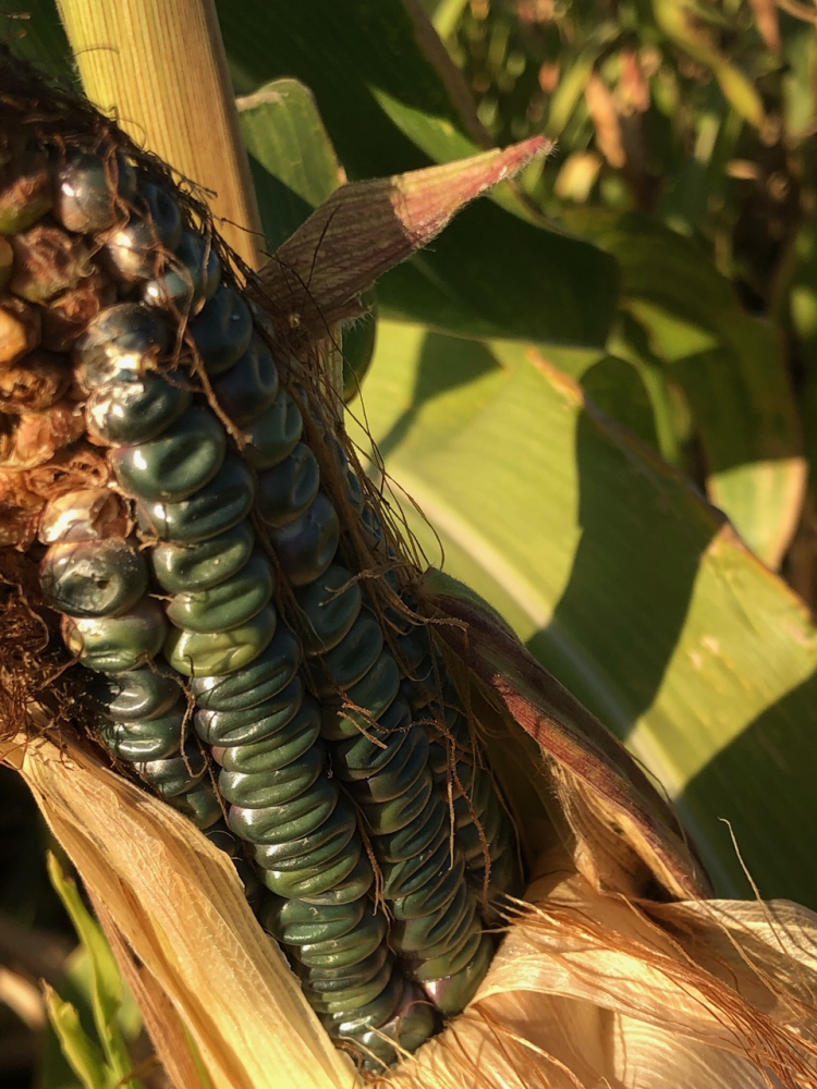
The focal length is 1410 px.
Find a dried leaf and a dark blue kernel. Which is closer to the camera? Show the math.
Dried leaf: at (572, 753), depth: about 13.2 cm
Dark blue kernel: at (203, 508), depth: about 10.7 cm
Comparison: 10.7 < 13.2
Closer to the camera: dark blue kernel
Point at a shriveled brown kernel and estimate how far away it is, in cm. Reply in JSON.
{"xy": [84, 516], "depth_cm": 10.7}
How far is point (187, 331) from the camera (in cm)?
10.4
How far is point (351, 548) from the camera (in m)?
0.122
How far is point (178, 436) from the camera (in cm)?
10.5
